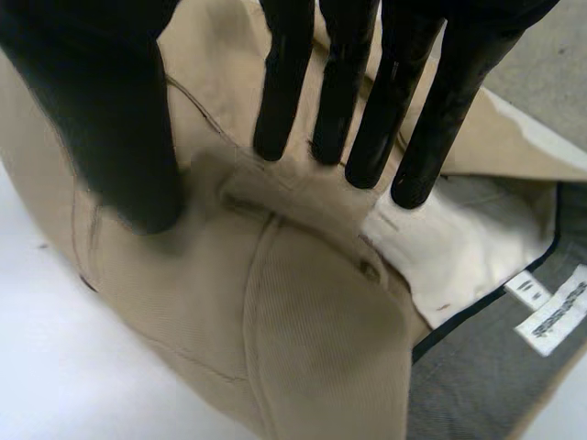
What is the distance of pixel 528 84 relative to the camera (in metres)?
0.601

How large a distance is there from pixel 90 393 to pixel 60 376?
24 mm

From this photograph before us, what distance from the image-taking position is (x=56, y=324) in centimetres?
25.9

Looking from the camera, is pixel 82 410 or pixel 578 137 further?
pixel 578 137

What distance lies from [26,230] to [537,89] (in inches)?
28.67

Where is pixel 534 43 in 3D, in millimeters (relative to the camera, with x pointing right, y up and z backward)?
(402, 286, -590)

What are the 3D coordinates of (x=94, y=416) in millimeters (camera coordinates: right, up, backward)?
(-125, -127, -227)

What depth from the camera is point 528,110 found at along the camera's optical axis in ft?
1.976

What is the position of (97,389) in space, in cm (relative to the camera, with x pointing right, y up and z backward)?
(-12.7, -11.4, -23.7)

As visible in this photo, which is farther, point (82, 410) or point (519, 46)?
point (519, 46)

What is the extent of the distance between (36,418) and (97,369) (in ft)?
0.132

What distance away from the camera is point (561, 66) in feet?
1.832

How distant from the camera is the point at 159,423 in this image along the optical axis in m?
0.229

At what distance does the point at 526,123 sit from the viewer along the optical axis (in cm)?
56.6

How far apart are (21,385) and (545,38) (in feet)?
2.577

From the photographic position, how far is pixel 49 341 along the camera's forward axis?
0.252 metres

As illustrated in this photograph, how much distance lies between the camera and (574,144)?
1.798 ft

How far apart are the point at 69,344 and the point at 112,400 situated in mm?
53

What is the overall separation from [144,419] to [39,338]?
9.6 centimetres

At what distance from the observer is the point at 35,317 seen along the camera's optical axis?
26.0cm
